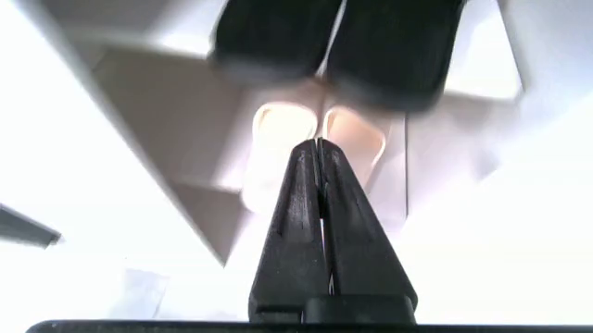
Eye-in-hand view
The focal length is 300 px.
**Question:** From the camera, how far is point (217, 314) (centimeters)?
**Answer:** 65.2 cm.

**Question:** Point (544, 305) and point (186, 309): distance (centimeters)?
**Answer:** 77.5 cm.

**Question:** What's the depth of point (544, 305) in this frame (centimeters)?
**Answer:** 64.8 cm.

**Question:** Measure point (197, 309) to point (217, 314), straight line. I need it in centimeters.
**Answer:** 4.4 cm.

